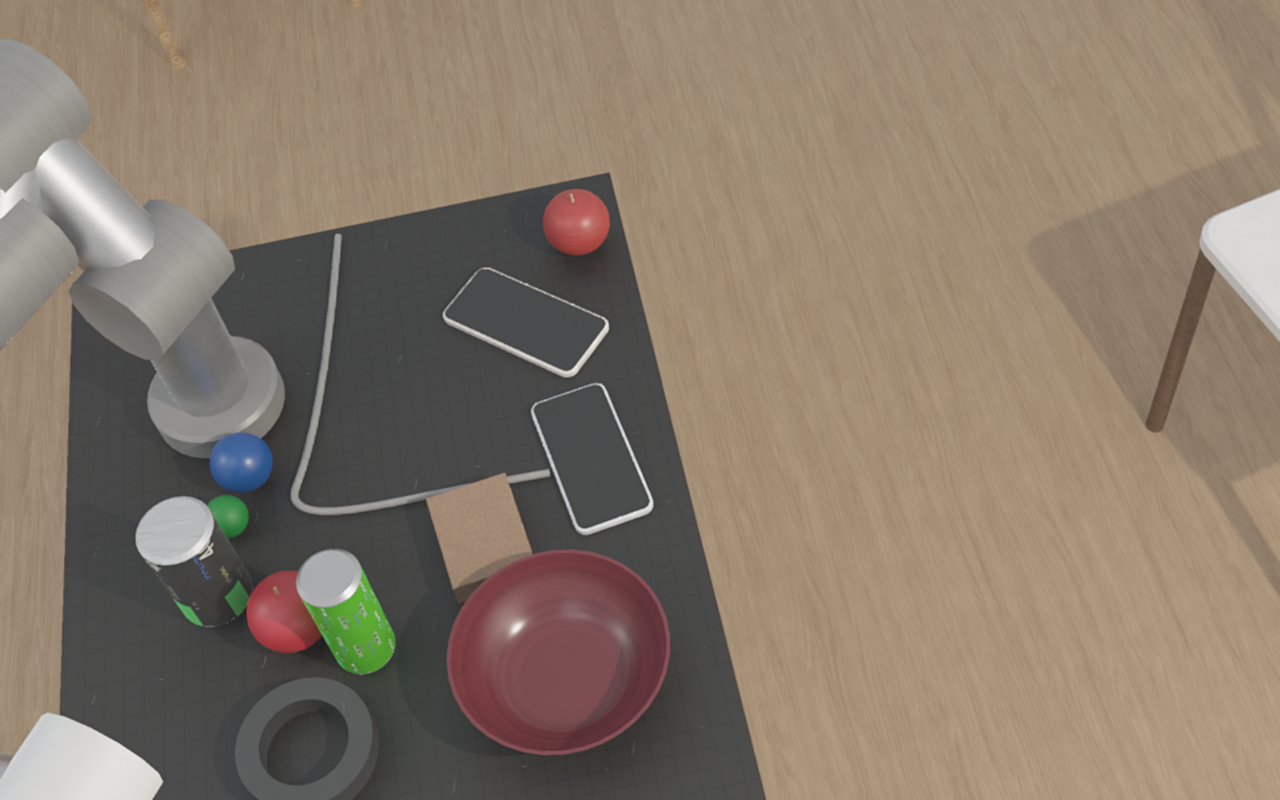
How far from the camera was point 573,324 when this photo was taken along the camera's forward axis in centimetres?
153.7

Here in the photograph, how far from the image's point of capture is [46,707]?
233.9 centimetres

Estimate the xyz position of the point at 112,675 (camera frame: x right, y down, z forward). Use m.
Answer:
(-0.465, 0.243, 1.369)

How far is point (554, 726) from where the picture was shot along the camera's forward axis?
4.256 feet

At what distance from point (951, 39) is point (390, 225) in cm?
166.8

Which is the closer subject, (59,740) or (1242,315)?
(59,740)

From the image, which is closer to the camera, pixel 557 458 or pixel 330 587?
pixel 330 587

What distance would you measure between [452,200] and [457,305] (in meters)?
1.33

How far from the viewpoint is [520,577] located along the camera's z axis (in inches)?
52.85

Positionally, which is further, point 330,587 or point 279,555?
point 279,555

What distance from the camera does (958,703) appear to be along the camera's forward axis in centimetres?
221.0

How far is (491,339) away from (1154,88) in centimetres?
179.2

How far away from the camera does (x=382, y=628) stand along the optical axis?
4.321 ft

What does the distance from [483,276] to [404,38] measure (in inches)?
66.35

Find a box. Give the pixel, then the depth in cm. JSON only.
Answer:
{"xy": [478, 532], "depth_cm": 138.5}

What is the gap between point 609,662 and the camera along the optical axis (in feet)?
4.36

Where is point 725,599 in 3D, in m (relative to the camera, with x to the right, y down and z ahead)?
(0.129, 0.300, 2.339)

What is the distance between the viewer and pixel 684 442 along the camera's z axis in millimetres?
2507
